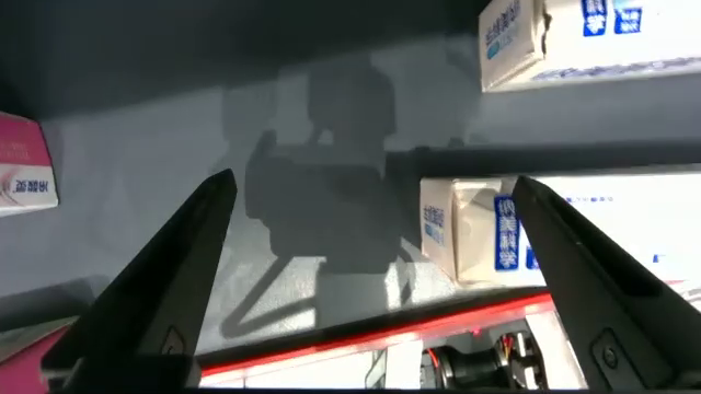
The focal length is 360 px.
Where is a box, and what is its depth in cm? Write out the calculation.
Location: (27, 184)
Opposite edges: (29, 120), (29, 210)
Apparent span = 210 - 120 = 90 px
Physical span ≈ 4.6 cm
Depth = focal length × physical span / apparent span = 360 × 4.6 / 90 = 18.4 cm
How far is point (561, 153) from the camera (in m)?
0.19
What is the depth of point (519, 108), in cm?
18.5
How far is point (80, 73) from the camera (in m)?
0.18
